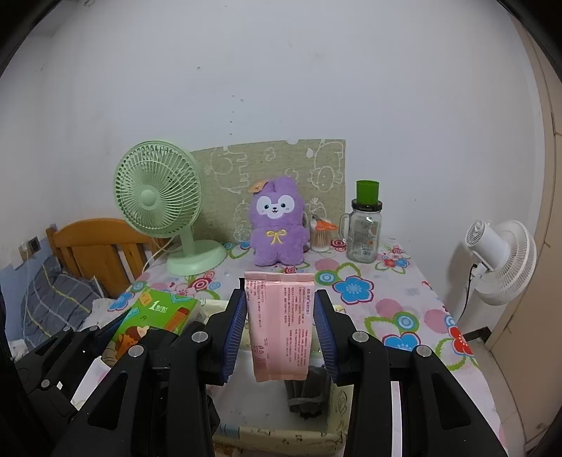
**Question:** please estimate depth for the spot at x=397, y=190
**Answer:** approximately 21.2in

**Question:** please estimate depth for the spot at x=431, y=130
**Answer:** approximately 17.7in

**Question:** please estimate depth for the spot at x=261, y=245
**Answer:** approximately 19.4in

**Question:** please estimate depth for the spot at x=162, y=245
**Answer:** approximately 24.5in

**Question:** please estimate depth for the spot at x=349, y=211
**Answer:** approximately 22.8in

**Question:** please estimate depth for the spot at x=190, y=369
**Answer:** approximately 2.3in

